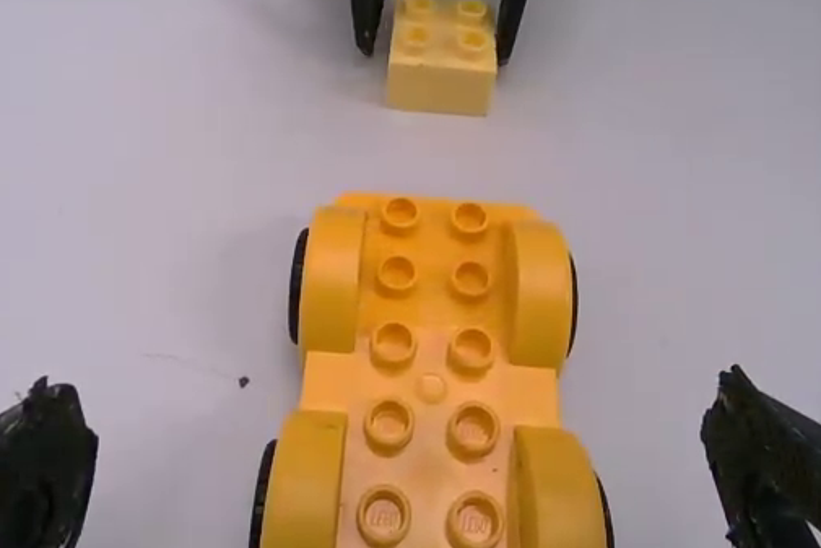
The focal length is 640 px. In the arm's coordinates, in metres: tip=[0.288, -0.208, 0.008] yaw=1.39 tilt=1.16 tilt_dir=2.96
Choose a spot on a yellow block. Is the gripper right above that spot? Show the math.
Yellow block: at (444, 46)
Going straight down, the gripper lands at: (392, 474)
Offset right in the picture: about 0.017 m
Offset up in the picture: about 0.125 m
Picture right, in the arm's axes = (cos(yaw), sin(yaw)) = (cos(1.39), sin(1.39)) = (0.180, 0.984)
Picture up, in the arm's axes = (-sin(yaw), cos(yaw)) = (-0.984, 0.180)
Move = offset right * picture right + offset up * picture up = 0.017 * (0.180, 0.984) + 0.125 * (-0.984, 0.180) = (-0.120, 0.039) m
Target = tip + move = (0.288, -0.208) + (-0.120, 0.039) = (0.168, -0.169) m
Distance to move = sqrt((-0.120)^2 + 0.039^2) = 0.126 m
Lined up (within 0.02 m)? 0.126 >= 0.02, so no
